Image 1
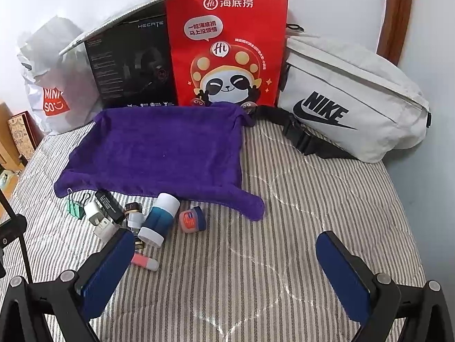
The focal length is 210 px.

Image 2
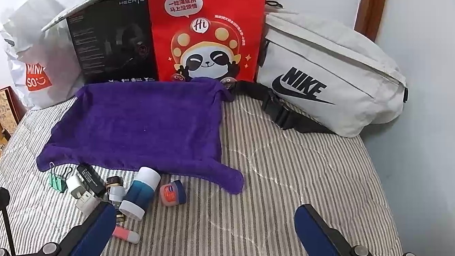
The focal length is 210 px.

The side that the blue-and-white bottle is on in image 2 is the left.
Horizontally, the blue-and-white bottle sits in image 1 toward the left.
